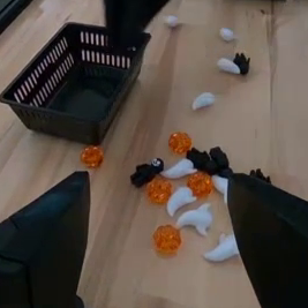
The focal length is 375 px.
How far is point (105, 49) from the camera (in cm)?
46.5
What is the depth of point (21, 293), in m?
0.054
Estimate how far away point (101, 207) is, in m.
0.337
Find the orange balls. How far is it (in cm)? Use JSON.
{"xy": [169, 238], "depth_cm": 30.8}
